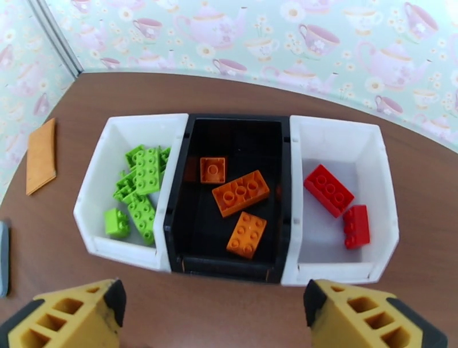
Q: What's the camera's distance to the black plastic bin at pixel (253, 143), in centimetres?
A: 30.3 centimetres
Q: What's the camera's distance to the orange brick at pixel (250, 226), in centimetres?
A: 26.6 centimetres
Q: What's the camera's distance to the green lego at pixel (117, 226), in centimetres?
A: 27.4 centimetres
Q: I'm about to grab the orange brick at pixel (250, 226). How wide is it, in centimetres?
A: 3.0 centimetres
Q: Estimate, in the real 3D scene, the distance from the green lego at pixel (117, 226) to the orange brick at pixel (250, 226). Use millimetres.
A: 163 millimetres
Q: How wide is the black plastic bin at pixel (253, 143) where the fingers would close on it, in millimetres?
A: 116 millimetres
